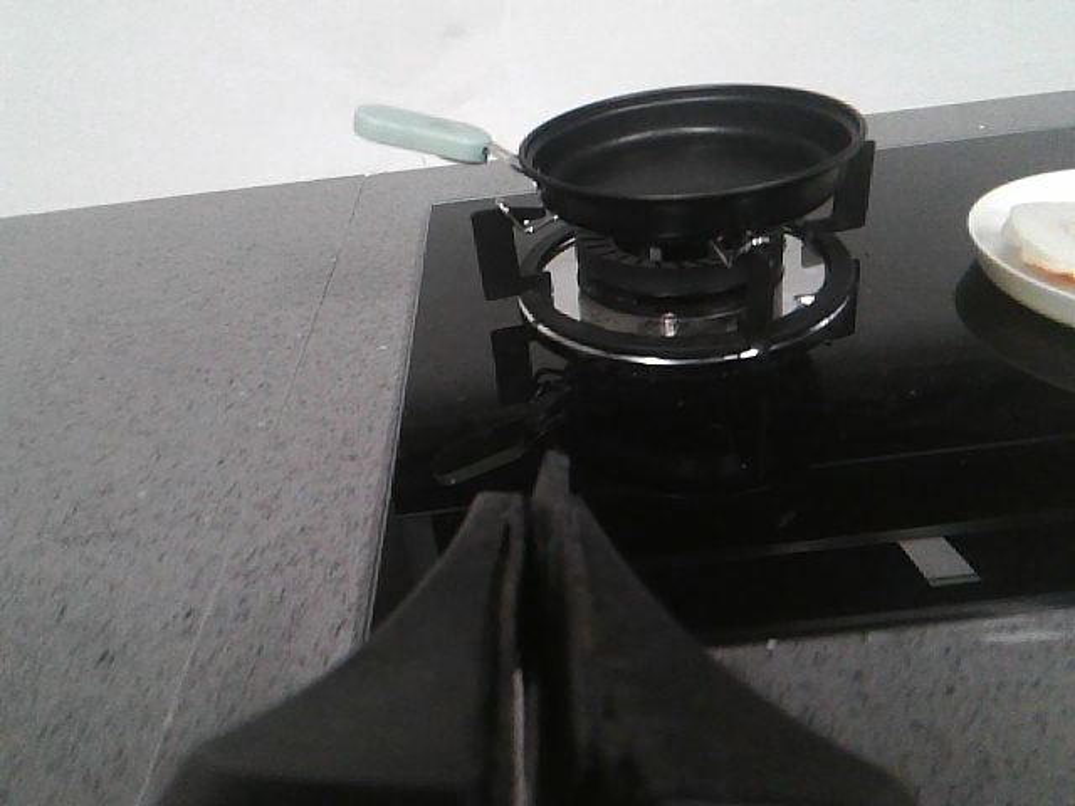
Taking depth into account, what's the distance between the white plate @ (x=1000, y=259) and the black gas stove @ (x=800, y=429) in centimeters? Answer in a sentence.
The Euclidean distance from the white plate @ (x=1000, y=259) to the black gas stove @ (x=800, y=429) measures 15.2 cm.
